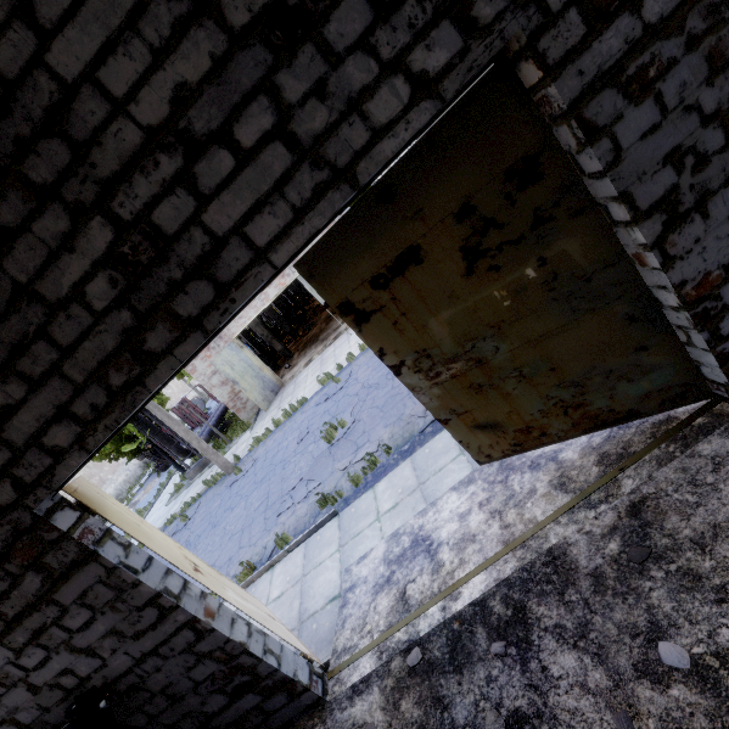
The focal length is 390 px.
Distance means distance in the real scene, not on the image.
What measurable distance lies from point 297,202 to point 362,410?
362 inches

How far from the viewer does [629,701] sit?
2.79 m

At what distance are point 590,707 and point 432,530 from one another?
9.81 ft

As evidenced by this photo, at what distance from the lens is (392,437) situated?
30.0 ft

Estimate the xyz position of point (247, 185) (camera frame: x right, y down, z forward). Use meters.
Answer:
(-0.85, -1.29, 2.83)

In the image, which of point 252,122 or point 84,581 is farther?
point 84,581

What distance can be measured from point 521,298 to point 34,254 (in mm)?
4225

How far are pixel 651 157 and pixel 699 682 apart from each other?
3.74 m

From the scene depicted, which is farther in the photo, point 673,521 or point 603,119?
point 673,521

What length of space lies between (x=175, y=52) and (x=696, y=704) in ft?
18.0

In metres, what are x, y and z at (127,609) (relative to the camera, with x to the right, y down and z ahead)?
(-2.45, 2.53, 3.93)

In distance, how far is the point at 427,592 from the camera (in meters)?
4.80

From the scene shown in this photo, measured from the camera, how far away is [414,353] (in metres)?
4.88

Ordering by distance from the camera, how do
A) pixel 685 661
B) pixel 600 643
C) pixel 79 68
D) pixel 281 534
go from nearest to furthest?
1. pixel 79 68
2. pixel 685 661
3. pixel 600 643
4. pixel 281 534

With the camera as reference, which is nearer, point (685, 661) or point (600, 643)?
point (685, 661)

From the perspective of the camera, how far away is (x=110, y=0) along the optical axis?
2.46m

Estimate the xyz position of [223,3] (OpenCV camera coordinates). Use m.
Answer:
(-0.90, -2.29, 2.51)

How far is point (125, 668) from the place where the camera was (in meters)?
4.18

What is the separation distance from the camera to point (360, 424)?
36.2ft

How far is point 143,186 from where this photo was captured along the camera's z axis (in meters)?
2.78

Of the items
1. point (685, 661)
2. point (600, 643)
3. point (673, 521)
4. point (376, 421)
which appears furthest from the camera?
point (376, 421)

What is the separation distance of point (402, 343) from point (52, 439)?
362 cm

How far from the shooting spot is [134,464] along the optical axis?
42562 millimetres
